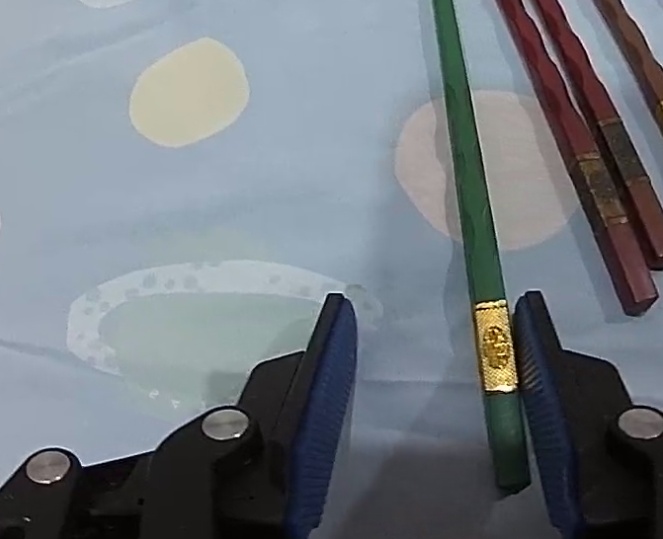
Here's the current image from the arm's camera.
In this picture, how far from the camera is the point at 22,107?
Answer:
Approx. 169 mm
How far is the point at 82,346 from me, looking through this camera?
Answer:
Approx. 138 mm
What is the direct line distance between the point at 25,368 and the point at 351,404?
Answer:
Approx. 81 mm
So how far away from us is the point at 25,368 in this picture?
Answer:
Approx. 137 mm
